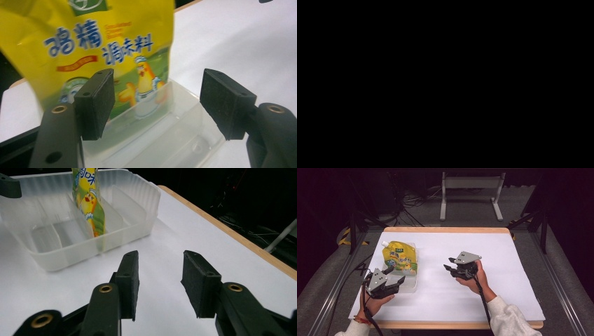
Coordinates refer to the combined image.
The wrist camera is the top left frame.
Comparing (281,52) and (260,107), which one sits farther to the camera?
(281,52)

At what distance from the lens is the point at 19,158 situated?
5.9cm

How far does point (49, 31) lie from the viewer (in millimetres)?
124

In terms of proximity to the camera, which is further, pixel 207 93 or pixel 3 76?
pixel 3 76

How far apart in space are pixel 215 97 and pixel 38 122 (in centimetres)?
29.8

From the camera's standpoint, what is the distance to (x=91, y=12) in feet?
0.432

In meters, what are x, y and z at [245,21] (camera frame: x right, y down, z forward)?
(0.261, -0.169, 0.406)

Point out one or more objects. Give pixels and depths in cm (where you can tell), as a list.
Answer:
- pouch (101, 45): 14.3 cm
- tray (168, 129)

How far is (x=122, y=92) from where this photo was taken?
16.4 centimetres

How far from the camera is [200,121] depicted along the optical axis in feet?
0.655

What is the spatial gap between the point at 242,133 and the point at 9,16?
16.7 cm

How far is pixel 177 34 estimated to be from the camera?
0.416 m

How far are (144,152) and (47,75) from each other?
0.448 ft

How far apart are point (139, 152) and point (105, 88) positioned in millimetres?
132

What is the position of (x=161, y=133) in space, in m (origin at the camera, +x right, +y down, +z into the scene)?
(0.018, 0.068, 0.208)

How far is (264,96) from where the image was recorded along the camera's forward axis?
0.730ft

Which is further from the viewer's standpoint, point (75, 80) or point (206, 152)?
point (206, 152)

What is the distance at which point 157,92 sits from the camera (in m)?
0.190
